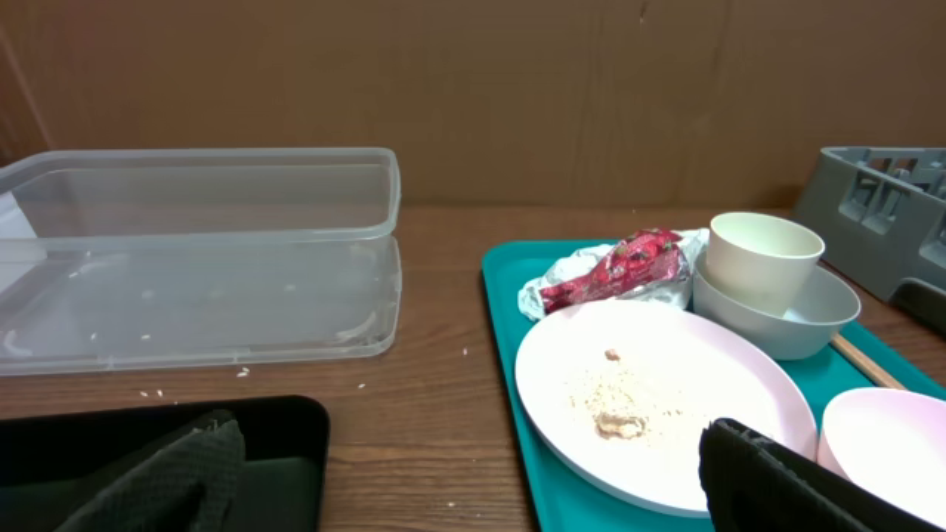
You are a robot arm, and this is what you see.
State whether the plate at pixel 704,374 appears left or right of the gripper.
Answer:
Right.
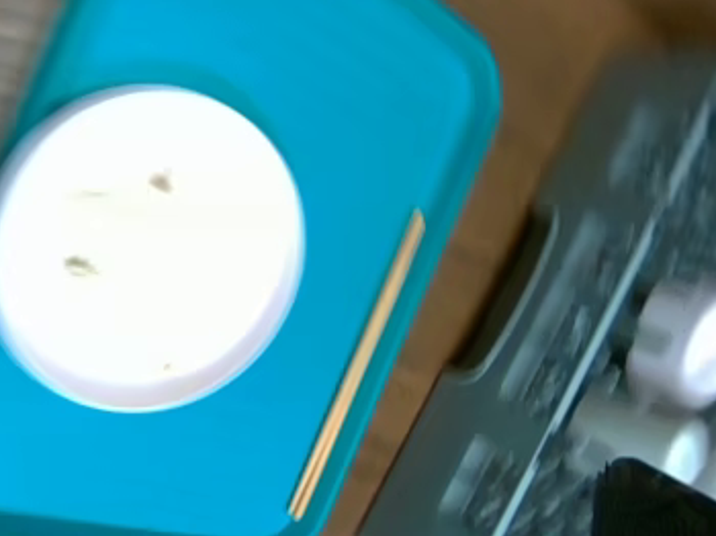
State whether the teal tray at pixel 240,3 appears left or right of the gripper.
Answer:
Left.
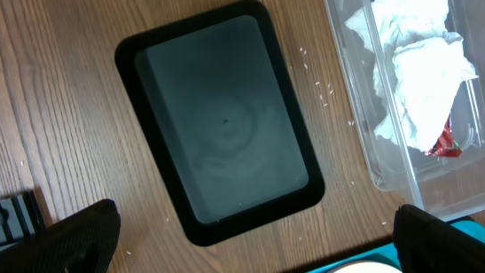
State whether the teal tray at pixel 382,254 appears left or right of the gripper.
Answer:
Right.
